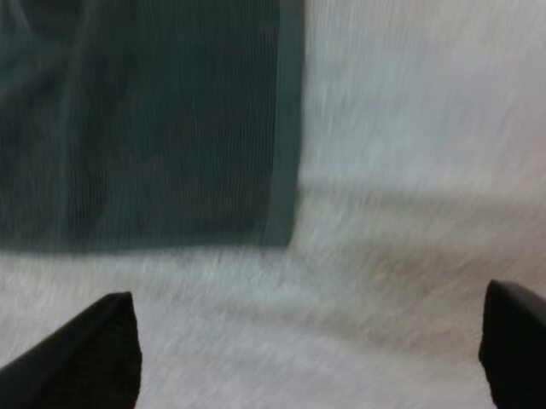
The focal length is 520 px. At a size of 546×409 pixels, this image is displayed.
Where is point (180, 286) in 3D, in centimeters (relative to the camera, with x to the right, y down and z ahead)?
(-5.4, 4.1, 28.4)

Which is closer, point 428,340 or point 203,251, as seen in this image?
point 428,340

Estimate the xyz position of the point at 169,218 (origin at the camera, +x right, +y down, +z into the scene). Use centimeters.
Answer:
(-6.1, 0.3, 29.0)

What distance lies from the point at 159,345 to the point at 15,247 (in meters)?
0.114

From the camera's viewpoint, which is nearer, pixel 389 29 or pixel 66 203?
pixel 389 29

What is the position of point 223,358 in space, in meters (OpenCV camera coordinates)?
(-0.029, 0.076, 0.271)

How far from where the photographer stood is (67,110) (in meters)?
0.315

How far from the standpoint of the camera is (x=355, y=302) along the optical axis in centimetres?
25.4

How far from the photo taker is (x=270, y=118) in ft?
0.912

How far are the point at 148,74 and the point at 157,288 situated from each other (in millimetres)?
124

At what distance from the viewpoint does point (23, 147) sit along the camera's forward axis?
0.323 meters

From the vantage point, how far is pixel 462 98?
252 millimetres

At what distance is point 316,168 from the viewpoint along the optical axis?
0.881 ft

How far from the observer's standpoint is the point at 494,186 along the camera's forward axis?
24.2 cm

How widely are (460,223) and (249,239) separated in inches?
4.14

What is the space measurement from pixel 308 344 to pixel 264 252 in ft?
0.170

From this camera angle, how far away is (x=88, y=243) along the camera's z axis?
305mm

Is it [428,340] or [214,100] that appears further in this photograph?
[214,100]

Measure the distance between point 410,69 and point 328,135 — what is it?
52 millimetres

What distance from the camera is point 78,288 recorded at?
0.305 meters

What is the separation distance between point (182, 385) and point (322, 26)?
8.04 inches
